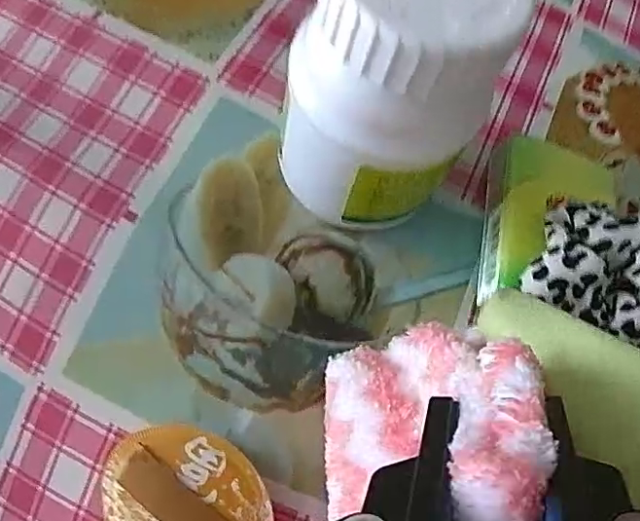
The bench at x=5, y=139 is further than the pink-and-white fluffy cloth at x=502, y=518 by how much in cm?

About 11.2 cm.

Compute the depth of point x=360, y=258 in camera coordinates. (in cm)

About 20.4 cm.

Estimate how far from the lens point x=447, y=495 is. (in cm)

About 8.7 cm.

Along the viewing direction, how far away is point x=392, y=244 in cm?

About 20.7 cm.

